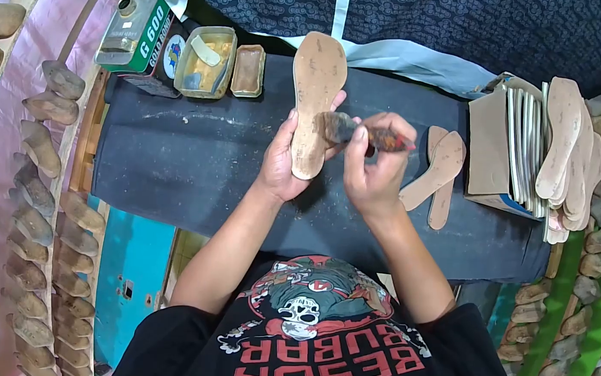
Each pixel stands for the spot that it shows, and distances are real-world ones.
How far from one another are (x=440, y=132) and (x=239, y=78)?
501 millimetres

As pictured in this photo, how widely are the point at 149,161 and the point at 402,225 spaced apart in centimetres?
57.0

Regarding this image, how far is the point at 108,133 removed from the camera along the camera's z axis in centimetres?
57.3

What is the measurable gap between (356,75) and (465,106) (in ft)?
1.030

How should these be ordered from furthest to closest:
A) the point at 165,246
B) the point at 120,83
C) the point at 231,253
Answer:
the point at 165,246 > the point at 120,83 > the point at 231,253

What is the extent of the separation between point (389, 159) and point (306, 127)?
0.462 ft

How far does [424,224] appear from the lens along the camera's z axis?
586mm

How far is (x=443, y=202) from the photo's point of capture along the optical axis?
572 mm

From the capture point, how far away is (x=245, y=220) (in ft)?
1.241

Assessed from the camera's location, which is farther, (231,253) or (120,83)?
(120,83)

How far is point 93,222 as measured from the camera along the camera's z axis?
0.549 m

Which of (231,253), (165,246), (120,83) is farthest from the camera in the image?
(165,246)

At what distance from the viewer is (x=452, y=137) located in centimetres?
56.9

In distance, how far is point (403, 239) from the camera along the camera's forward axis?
12.96 inches

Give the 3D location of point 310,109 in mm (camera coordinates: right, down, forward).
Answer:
(15, -109, 361)

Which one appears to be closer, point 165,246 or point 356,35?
point 356,35

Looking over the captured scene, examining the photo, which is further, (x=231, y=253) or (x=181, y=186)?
(x=181, y=186)

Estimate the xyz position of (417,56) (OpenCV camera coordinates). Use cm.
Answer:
(38.8, -41.6, 71.9)

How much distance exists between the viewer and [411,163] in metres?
0.605

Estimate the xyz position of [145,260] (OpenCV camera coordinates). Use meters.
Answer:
(-0.559, 0.269, 0.826)

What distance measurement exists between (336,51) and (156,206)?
1.699 feet

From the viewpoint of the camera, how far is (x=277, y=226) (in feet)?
1.889

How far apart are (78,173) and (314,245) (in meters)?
0.674
